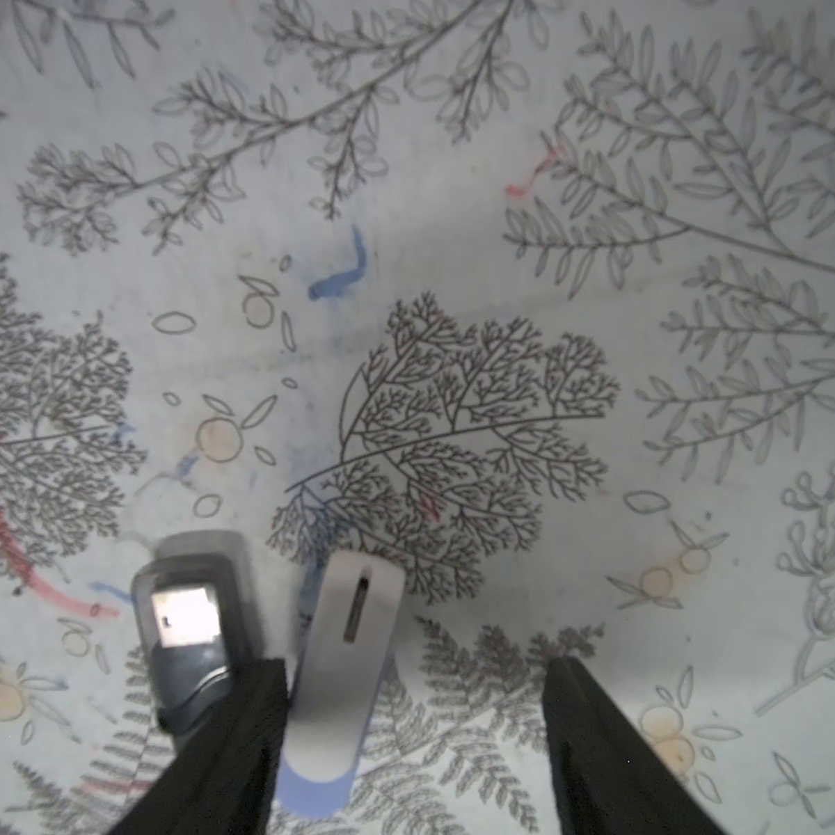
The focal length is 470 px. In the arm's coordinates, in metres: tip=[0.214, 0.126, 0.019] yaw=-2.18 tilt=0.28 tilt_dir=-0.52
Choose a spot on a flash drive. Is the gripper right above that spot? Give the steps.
Flash drive: at (350, 630)
Spot straight below the gripper: (419, 652)
Error right in the picture ≈ -0.014 m
Error up in the picture ≈ 0.009 m
Picture right, in the arm's axes = (cos(yaw), sin(yaw)) = (cos(-2.18), sin(-2.18)) = (-0.572, -0.820)
Picture up, in the arm's axes = (-sin(yaw), cos(yaw)) = (0.820, -0.572)
Move = error right × picture right + error up × picture up = -0.014 × (-0.572, -0.820) + 0.009 × (0.820, -0.572) = (0.015, 0.006) m
Target = tip + move = (0.214, 0.126) + (0.015, 0.006) = (0.229, 0.132) m
Length of the move = √(0.015² + 0.006²) = 0.016 m
Lined up (within 0.02 m)? 0.016 < 0.02, so yes
